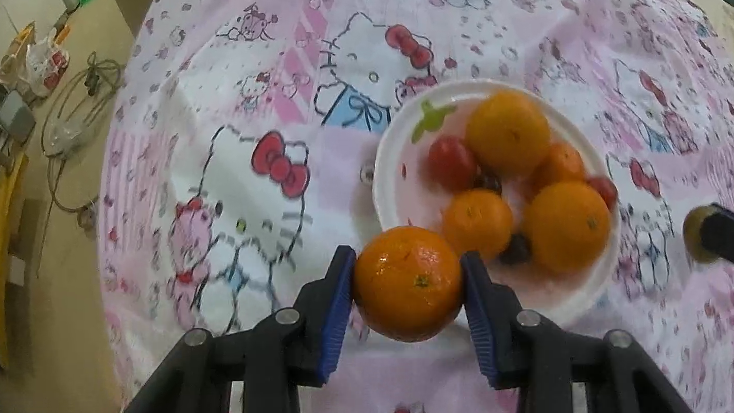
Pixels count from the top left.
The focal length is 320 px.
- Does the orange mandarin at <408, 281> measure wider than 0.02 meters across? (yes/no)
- Yes
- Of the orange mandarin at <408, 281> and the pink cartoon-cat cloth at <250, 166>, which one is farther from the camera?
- The pink cartoon-cat cloth
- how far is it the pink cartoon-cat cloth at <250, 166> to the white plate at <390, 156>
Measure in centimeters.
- ~9.2 centimeters
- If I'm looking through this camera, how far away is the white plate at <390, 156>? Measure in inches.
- ~8.2 inches
